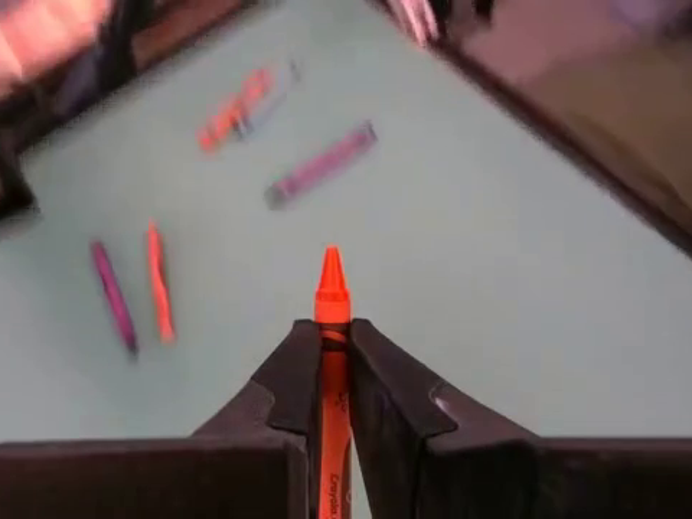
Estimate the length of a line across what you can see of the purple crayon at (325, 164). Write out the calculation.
True span ≈ 10.5 cm
Edges: (269, 203), (374, 132)
Span in pixels = sqrt((374 - 269)^2 + (203 - 132)^2) = 127 px
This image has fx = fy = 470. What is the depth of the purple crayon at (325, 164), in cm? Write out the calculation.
Depth = focal length * true span / span in pixels = 470 * 10.5 / 127 = 38.9 cm
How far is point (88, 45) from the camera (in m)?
0.433
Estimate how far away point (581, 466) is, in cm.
3.5
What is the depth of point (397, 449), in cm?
6.6
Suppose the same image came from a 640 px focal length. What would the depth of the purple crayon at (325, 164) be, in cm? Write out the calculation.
Depth = focal length * true span / span in pixels = 640 * 10.5 / 127 = 52.9 cm
